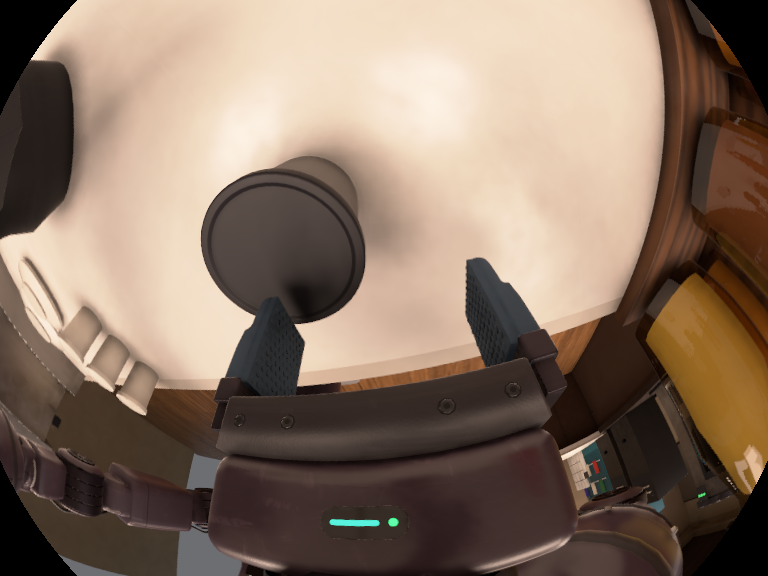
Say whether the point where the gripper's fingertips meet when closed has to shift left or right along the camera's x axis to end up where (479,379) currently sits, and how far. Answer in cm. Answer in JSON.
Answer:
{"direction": "right", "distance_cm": 2.9}

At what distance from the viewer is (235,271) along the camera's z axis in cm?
12.7

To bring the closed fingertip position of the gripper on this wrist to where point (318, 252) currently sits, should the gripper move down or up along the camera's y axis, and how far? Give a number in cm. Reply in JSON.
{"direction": "up", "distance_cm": 2.7}

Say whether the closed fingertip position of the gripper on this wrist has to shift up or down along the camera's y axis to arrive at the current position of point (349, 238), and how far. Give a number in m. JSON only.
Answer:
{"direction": "up", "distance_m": 0.033}

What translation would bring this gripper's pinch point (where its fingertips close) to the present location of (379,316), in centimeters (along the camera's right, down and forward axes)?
(-0.1, 2.2, 14.6)

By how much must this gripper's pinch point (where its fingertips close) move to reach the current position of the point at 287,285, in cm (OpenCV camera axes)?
(-5.0, -1.1, 0.5)

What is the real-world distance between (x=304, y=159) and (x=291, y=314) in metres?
0.104

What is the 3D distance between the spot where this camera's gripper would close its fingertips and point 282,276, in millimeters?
54

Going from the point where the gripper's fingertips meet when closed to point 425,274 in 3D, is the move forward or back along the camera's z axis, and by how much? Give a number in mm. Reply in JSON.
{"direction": "forward", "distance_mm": 115}

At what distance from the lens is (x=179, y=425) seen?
314.1 cm

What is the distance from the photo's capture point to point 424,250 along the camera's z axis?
0.230 metres

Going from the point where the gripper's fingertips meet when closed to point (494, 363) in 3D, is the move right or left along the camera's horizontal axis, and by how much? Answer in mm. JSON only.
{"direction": "right", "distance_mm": 49}

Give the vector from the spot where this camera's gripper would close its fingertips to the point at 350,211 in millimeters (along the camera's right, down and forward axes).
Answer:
(-11, -45, -17)

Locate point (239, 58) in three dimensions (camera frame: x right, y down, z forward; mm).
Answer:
(-108, -171, 111)

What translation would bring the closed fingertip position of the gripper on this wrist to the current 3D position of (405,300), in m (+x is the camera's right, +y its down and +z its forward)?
(0.027, 0.004, 0.134)

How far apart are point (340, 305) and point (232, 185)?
8.8cm

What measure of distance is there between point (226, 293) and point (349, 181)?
11.5cm

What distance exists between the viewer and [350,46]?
0.120 m

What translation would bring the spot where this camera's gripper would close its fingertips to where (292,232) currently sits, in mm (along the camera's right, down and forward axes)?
(-40, -37, -14)

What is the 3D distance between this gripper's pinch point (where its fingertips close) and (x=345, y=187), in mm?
78
